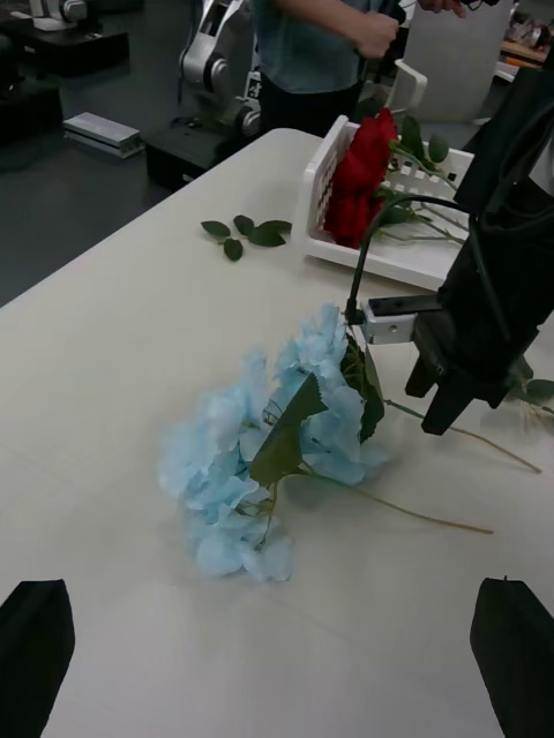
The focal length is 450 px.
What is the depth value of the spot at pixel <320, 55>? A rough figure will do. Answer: 1094 mm.
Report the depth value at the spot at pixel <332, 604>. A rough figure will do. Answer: 349 mm.
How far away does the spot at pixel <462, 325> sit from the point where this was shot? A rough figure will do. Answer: 363 mm.
